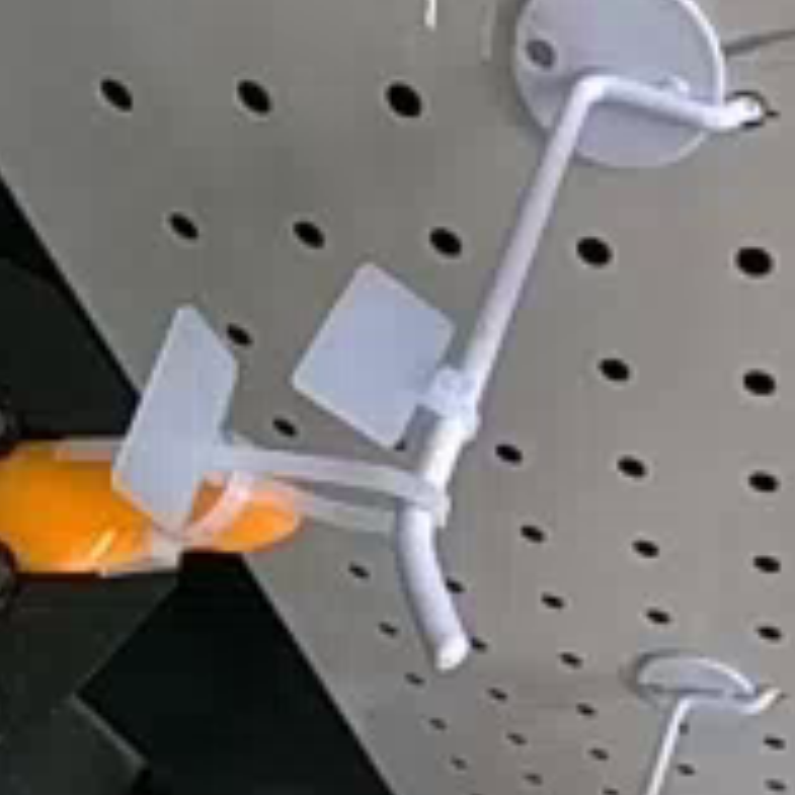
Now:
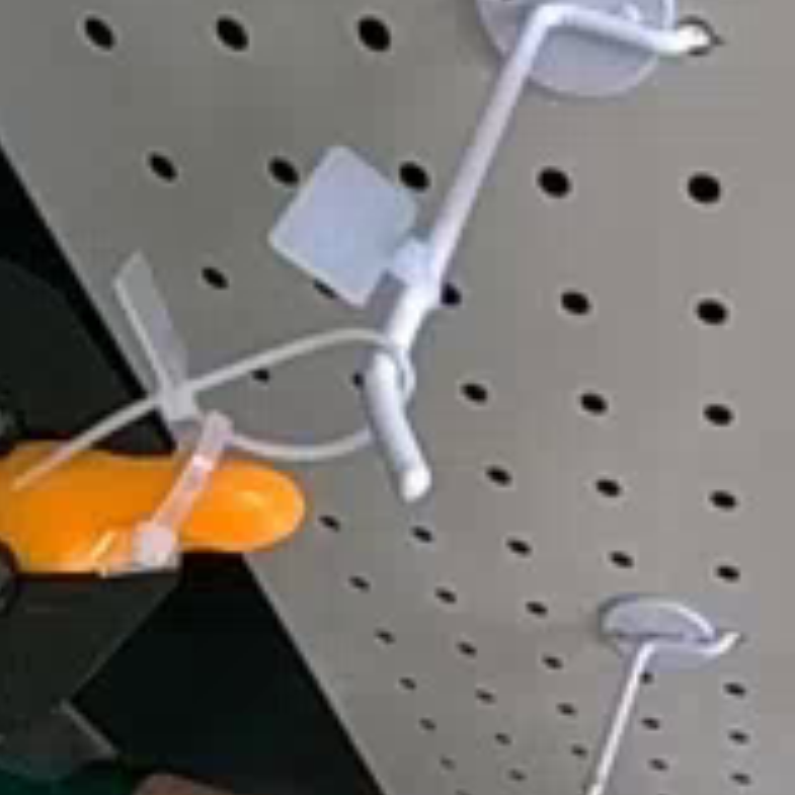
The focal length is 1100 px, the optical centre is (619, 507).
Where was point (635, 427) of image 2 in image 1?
[675, 492]
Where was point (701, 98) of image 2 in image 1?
[753, 172]
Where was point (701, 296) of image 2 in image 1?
[748, 367]
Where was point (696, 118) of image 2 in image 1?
[748, 192]
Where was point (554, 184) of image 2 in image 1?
[594, 254]
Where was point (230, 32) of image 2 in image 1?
[252, 96]
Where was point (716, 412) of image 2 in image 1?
[761, 480]
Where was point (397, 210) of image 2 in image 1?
[430, 333]
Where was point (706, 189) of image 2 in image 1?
[756, 263]
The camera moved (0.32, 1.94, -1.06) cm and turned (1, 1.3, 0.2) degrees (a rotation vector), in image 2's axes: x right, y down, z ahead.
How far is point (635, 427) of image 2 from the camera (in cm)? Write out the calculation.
In image 1: (675, 492)
Lens distortion: small
Corrected for the turn = (675, 492) rotated by (-1, -1.3, -0.2) degrees = (650, 511)
Shift in y = 511 − 427 = 84 px
Pixels from centre = 511 − 507 = 4 px
Depth = (focal length × move down − pixels from centre × move ahead) ÷ shift = (1100 × 1.94 − 4 × (-1.06)) ÷ 84 = (2134 − (-4.24)) ÷ 84 = 2138.24 ÷ 84 = 25.5 cm
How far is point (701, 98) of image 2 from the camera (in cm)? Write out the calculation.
In image 1: (753, 172)
Lens distortion: small
Corrected for the turn = (753, 172) rotated by (-1, -1.3, -0.2) degrees = (726, 193)
Shift in y = 193 − 98 = 95 px
Pixels from centre = 193 − 507 = -314 px
Depth = (focal length × move down − pixels from centre × move ahead) ÷ shift = (1100 × 1.94 − (-314) × (-1.06)) ÷ 95 = (2134 − 332.84) ÷ 95 = 1801.16 ÷ 95 = 19.0 cm
